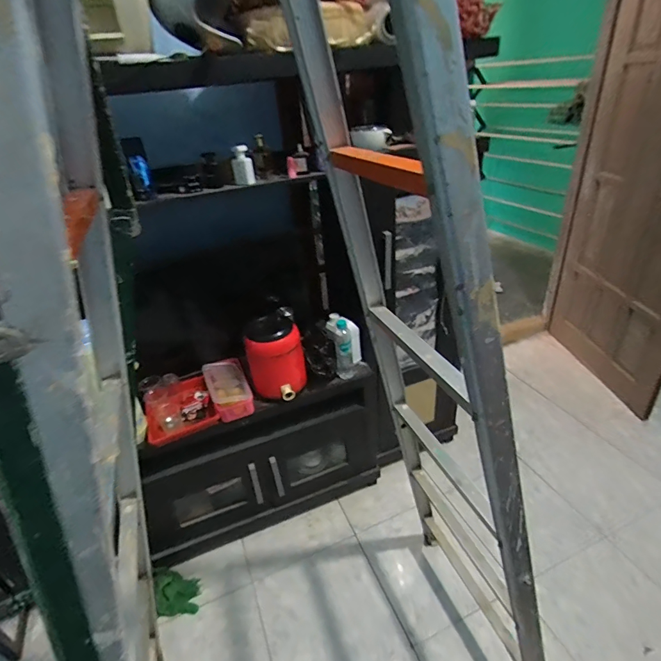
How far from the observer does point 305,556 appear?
1502 millimetres

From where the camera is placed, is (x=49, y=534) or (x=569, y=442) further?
(x=569, y=442)

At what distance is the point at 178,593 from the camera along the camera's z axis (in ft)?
4.559

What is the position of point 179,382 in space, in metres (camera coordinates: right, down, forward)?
(-0.523, 0.179, 1.400)

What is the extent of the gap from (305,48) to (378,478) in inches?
62.61

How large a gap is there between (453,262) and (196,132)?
4.512ft

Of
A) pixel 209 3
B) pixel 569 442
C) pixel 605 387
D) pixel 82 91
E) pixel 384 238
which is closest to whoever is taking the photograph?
pixel 82 91

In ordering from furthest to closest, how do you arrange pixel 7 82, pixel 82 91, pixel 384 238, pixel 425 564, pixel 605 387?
1. pixel 605 387
2. pixel 425 564
3. pixel 384 238
4. pixel 82 91
5. pixel 7 82

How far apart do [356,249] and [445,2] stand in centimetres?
43.0

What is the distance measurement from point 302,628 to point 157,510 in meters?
0.612

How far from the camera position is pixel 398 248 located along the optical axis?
4.411 ft

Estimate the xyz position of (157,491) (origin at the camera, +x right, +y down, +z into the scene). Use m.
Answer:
(-0.577, 0.537, 1.346)

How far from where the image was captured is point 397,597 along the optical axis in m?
1.358

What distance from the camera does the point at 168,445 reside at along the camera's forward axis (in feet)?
4.128

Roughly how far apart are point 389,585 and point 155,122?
181.9 cm

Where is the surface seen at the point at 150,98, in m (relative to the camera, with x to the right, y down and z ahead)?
(-0.618, -0.798, 1.389)

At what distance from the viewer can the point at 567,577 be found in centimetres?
135.7

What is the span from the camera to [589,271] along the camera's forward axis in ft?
7.475

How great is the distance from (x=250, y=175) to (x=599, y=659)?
1727 mm

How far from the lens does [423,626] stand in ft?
4.225

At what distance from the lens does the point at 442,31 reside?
1.035 feet

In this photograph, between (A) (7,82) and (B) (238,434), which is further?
(B) (238,434)
